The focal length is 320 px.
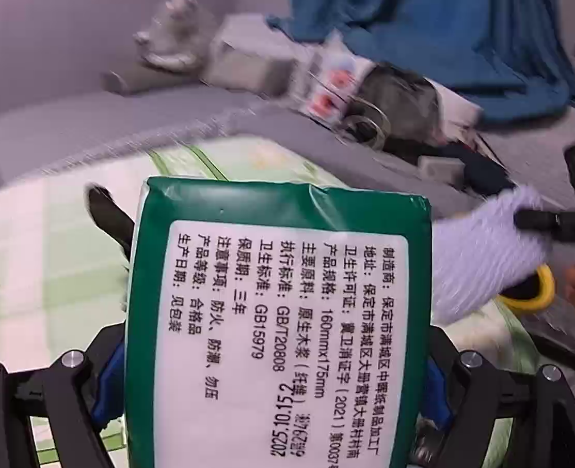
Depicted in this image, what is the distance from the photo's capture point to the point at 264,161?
0.611 meters

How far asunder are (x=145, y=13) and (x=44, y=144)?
1235mm

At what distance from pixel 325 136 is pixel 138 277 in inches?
47.61

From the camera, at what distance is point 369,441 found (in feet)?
0.221

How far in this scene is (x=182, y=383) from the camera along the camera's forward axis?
70 mm

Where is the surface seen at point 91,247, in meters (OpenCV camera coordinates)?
(-0.260, 0.023, 0.364)

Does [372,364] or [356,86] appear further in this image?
[356,86]

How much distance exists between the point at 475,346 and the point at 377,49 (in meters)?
1.523

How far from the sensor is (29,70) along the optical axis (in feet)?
3.578

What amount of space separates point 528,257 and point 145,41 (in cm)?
189.7

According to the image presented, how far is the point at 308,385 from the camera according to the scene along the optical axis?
71 mm

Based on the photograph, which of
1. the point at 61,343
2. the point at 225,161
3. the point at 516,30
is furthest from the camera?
the point at 516,30

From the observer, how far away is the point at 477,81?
3.850 feet

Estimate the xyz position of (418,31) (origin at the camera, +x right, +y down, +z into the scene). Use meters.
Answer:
(0.751, -1.107, 1.399)

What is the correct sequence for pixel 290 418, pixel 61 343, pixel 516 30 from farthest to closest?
pixel 516 30, pixel 61 343, pixel 290 418

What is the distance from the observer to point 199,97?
4.875 feet

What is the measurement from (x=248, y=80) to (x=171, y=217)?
1.754 metres

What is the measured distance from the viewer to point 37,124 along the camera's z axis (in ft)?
3.273

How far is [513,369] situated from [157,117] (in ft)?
4.507

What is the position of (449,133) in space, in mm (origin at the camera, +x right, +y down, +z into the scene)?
(695, -413, 1177)

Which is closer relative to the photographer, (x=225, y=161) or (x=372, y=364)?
(x=372, y=364)

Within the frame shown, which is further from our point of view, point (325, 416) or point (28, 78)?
point (28, 78)

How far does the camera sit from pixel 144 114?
1.193 m
